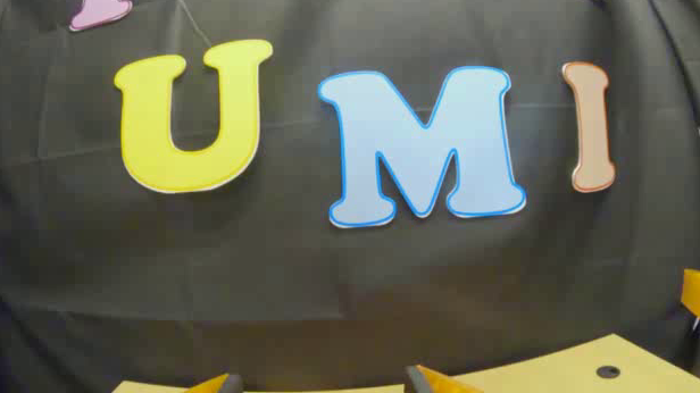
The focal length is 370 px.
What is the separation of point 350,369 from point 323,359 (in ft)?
0.206

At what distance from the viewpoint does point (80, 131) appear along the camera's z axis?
68.3cm

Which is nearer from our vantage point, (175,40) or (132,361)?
(132,361)

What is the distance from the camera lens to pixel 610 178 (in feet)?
2.134

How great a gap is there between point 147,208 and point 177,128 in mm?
206

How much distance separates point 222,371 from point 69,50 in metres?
1.051

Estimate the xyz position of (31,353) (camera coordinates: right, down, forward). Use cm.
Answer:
(-83.8, 47.2, 59.4)

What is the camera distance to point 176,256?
0.655 m

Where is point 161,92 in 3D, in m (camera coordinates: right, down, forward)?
(-0.415, -0.270, 0.706)

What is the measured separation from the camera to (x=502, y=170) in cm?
68.4

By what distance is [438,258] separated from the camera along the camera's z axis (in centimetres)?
66.6

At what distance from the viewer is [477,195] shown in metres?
0.681

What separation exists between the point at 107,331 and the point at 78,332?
0.310 ft

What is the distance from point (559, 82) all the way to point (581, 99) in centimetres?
7.6

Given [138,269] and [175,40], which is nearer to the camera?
[138,269]

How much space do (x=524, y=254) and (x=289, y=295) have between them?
1.576 feet

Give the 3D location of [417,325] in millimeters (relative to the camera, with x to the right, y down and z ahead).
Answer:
(138, 288, 671)

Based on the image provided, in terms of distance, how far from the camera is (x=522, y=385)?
1.889 feet

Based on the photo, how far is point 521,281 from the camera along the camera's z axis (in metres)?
0.673

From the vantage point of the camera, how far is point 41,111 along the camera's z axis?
687 mm

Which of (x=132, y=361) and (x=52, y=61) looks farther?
(x=52, y=61)
